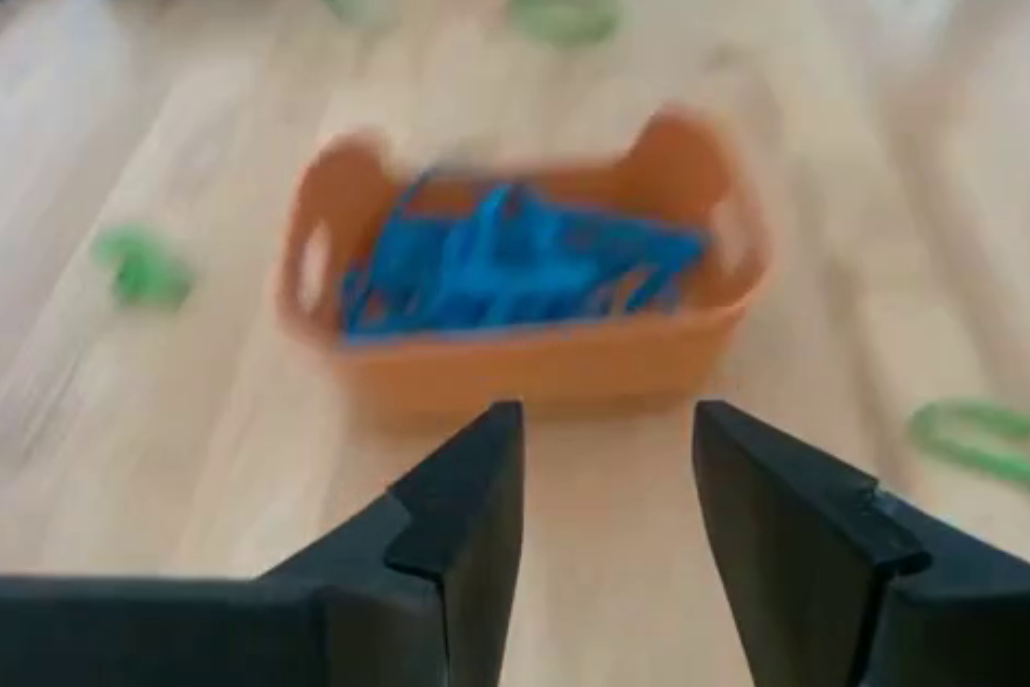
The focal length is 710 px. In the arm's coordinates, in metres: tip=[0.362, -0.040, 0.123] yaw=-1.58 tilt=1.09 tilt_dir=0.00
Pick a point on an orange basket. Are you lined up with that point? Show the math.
Orange basket: at (631, 357)
Where the gripper would land, going straight down: (594, 680)
Gap right in the picture ≈ 0.013 m
Gap up in the picture ≈ 0.079 m
Picture right, in the arm's axes = (cos(yaw), sin(yaw)) = (cos(-1.58), sin(-1.58)) = (-0.009, -1.000)
Picture up, in the arm's axes = (-sin(yaw), cos(yaw)) = (1.000, -0.009)
Move = gap right × picture right + gap up × picture up = 0.013 × (-0.009, -1.000) + 0.079 × (1.000, -0.009) = (0.079, -0.014) m
Target = tip + move = (0.362, -0.040) + (0.079, -0.014) = (0.441, -0.054) m
Length of the move = √(0.079² + (-0.014)²) = 0.080 m
Lined up (within 0.02 m)? 0.080 ≥ 0.02, so no
